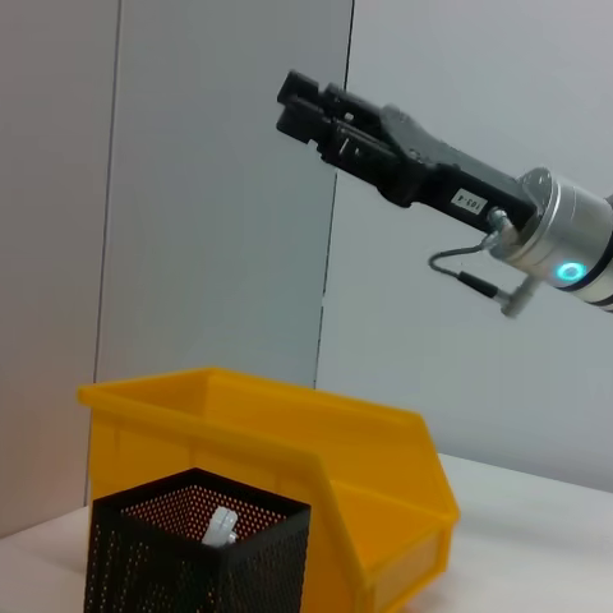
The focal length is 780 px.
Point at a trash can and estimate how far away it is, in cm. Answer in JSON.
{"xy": [259, 560], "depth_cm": 32.9}
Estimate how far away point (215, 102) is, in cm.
72.3
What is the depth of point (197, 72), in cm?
69.4
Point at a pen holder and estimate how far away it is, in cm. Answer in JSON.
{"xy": [197, 551], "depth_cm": 31.1}
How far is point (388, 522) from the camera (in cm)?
53.4
